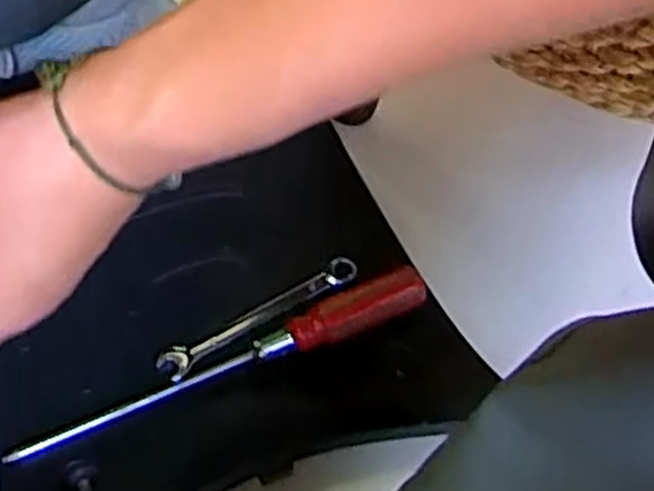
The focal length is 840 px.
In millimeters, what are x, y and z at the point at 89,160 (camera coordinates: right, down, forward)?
(-70, -25, 246)

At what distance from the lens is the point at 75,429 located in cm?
46.4

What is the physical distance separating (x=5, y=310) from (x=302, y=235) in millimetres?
278

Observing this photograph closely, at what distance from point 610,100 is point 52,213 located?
27.9 cm

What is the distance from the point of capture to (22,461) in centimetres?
45.5

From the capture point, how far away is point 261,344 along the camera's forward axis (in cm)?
48.3

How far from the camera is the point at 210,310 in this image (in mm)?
513

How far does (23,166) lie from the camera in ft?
0.802

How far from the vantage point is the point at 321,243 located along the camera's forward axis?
530 mm

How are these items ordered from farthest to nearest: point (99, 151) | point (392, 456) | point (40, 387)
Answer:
point (40, 387)
point (392, 456)
point (99, 151)

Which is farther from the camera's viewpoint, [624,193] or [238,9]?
[624,193]

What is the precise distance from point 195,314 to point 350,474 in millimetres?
137

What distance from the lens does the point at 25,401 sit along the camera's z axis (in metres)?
0.477

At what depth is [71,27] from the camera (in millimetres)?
547

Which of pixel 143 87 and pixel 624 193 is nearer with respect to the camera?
pixel 143 87

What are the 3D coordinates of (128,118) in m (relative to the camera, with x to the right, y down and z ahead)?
(-0.056, -0.036, 0.235)

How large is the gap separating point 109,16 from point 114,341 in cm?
21.6

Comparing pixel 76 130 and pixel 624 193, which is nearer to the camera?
pixel 76 130

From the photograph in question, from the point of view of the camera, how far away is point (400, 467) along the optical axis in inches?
17.18

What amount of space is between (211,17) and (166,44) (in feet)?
0.054

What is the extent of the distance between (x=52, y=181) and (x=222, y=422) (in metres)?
0.292

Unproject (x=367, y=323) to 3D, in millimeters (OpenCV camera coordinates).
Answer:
(24, 46, 498)

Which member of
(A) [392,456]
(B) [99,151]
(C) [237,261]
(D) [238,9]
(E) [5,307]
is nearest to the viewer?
(D) [238,9]
